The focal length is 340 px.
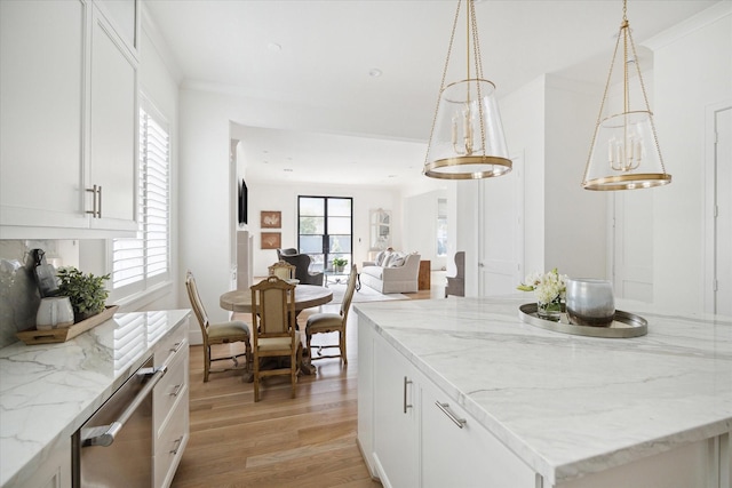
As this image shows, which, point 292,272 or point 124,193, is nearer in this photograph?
point 124,193

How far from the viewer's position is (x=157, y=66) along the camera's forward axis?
3070mm

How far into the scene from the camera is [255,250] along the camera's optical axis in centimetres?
1042

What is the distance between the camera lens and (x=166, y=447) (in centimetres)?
153

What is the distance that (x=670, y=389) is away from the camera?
0.90 metres

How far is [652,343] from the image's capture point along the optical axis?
4.15 feet

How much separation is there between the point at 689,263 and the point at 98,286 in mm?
4141

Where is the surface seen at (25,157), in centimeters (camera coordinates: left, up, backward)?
(107, 27, -106)

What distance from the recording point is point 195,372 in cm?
315

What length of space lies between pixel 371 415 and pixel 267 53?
3.23 metres

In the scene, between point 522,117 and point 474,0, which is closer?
point 474,0

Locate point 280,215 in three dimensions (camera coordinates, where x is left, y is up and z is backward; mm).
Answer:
(2658, 892, -10539)

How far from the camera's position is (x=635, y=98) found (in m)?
3.63

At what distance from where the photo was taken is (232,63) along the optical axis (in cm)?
341

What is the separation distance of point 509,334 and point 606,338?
0.36 meters

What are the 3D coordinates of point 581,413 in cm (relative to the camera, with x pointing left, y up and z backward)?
(-50, -39, -78)

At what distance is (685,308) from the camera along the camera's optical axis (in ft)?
9.21

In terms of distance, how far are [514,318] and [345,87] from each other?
335 centimetres

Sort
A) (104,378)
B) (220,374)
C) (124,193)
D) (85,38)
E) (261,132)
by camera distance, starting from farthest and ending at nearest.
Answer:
(261,132) > (220,374) > (124,193) > (85,38) > (104,378)

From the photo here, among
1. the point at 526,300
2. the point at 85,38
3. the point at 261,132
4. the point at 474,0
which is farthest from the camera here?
the point at 261,132

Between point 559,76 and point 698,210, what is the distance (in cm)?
191

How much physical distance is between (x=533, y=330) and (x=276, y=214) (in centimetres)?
979

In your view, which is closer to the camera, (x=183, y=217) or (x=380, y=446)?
(x=380, y=446)
